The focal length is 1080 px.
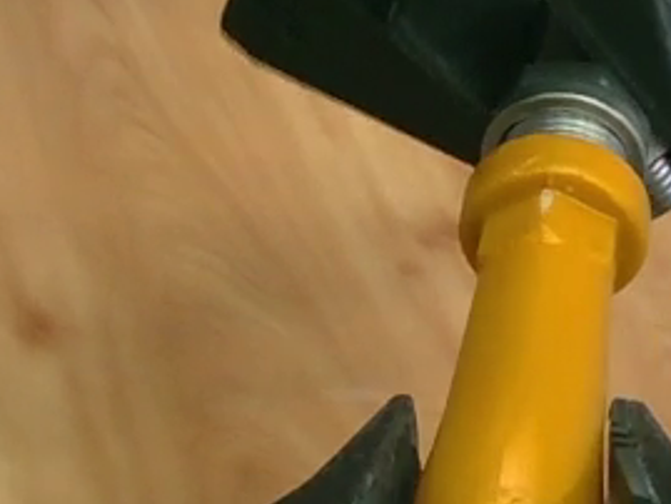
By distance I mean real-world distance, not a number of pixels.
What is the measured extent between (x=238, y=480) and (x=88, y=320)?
68 mm

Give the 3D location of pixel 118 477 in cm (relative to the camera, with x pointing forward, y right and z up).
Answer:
(32.7, -6.0, -6.6)

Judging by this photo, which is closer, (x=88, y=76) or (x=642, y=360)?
(x=88, y=76)

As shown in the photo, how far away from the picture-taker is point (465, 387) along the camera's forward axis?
0.432 feet

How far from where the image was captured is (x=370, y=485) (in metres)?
0.109

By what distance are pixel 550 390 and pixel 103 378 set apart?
0.783 feet

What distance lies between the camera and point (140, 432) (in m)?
0.339

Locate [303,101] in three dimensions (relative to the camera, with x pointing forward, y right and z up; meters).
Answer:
(0.460, -0.011, 0.062)

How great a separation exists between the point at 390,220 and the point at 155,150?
3.65 inches

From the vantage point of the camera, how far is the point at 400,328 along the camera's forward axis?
405 mm

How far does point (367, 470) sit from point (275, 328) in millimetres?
270

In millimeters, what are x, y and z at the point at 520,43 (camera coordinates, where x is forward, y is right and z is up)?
(190, 33, 37)

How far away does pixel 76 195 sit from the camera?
1.261 feet

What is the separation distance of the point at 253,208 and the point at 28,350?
10.3 centimetres

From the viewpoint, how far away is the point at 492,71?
182 mm

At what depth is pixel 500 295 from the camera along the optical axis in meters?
0.142

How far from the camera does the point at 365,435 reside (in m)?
0.129

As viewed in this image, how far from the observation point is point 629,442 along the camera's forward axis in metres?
0.119

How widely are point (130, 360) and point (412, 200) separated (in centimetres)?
14.6
